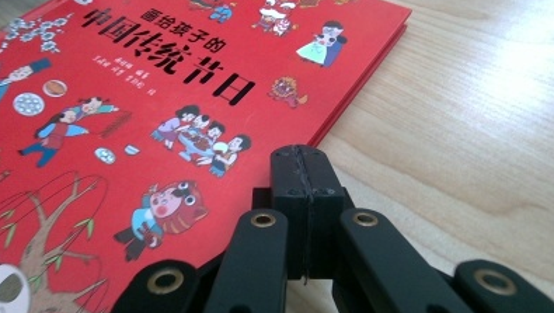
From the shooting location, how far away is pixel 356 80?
0.404 feet

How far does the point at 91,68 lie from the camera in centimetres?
13.7

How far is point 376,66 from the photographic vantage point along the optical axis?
0.464 ft

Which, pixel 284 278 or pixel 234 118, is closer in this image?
pixel 284 278

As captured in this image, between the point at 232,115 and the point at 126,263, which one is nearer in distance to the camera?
the point at 126,263

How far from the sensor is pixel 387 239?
2.48 inches

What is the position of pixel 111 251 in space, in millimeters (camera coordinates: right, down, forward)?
(-46, 27, 84)

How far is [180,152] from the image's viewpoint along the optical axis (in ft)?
0.331

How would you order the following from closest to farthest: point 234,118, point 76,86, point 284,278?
point 284,278
point 234,118
point 76,86

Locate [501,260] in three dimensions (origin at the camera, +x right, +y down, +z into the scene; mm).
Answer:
(72, 33, 99)

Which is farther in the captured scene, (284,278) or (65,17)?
(65,17)

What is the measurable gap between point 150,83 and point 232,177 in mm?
60

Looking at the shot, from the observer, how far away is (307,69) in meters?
0.121

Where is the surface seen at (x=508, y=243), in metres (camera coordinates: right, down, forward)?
(0.076, 0.029, 0.102)

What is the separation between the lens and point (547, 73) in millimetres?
140

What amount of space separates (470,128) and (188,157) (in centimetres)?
11.2

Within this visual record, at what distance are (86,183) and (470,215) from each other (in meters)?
0.130

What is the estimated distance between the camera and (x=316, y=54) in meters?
0.127

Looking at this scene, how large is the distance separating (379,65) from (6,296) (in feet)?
0.541

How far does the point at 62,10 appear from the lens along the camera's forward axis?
0.533 ft

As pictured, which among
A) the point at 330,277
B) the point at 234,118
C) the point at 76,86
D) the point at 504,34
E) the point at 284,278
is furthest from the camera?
the point at 504,34

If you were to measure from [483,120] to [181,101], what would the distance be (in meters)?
0.123

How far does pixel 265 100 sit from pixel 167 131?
36 millimetres
